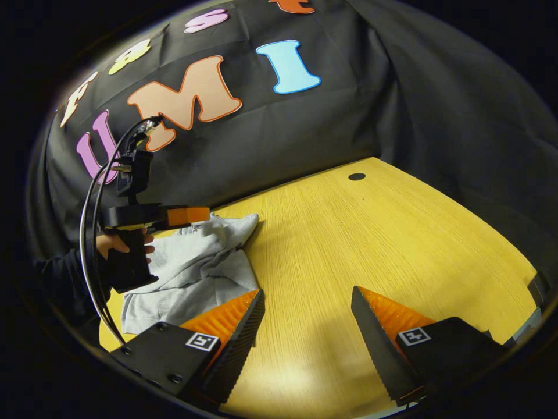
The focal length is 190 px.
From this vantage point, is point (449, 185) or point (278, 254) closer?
point (278, 254)

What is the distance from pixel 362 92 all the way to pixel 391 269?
27.55 inches

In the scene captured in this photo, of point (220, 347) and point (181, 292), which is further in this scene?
point (181, 292)

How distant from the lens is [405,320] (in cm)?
7.2

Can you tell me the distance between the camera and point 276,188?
0.67 metres

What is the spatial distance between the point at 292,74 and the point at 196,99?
0.35 meters

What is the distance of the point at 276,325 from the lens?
0.720 ft

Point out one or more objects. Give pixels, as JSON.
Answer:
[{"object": "dark sleeve", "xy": [63, 276]}, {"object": "black cable", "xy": [92, 233]}]

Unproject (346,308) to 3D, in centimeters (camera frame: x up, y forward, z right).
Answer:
(-15.2, 20.7, 8.7)

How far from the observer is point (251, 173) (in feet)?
2.18

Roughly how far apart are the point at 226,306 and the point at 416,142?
0.86 meters

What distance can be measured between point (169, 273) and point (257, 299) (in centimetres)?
35.1

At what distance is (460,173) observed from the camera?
42.9 centimetres

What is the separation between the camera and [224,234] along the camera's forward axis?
1.367 ft

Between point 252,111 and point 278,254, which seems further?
point 252,111

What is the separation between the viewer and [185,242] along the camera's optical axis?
0.46 meters

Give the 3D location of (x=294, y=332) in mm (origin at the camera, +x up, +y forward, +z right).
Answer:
(-187, 200, 14)

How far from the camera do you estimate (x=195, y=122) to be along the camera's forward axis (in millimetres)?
552
